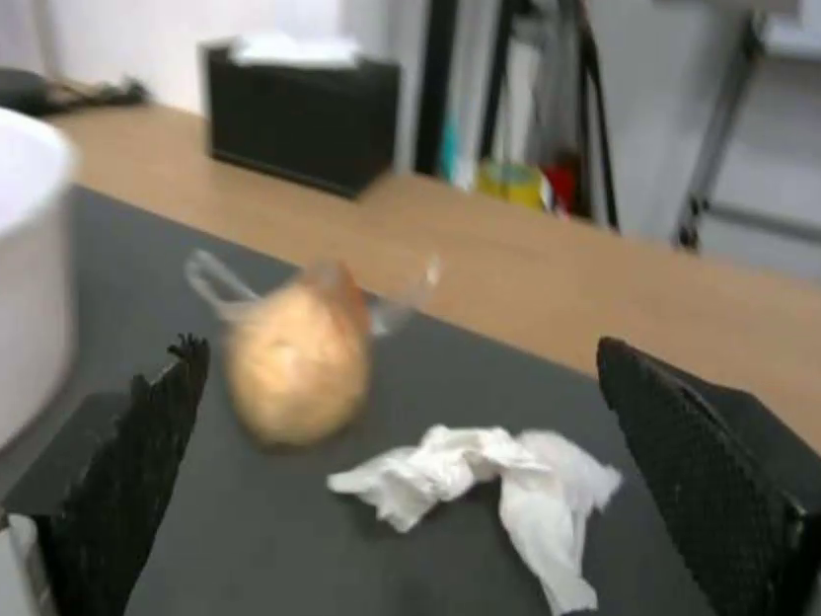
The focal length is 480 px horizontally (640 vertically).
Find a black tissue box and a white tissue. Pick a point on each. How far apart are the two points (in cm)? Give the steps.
Black tissue box: at (312, 126), depth ≈ 53.8 cm
White tissue: at (262, 47), depth ≈ 55.9 cm
Offset in the image plane ≈ 9.8 cm
Depth offset = 55.9 − 53.8 = 2.1 cm
Distance = √(offset in the image plane² + depth offset²) = √(9.8² + 2.1²) = 10.0 cm
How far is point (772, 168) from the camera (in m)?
2.189
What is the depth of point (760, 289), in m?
0.466
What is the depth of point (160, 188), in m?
0.526
